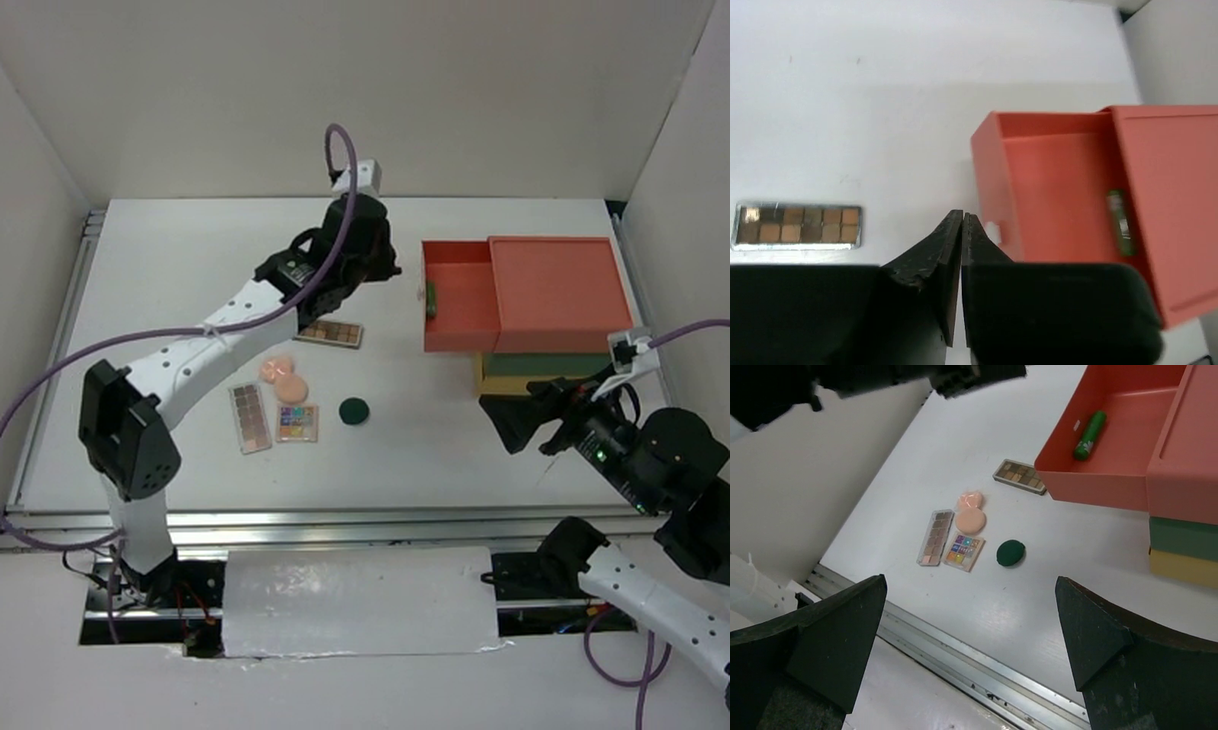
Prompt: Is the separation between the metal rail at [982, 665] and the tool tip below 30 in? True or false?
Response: true

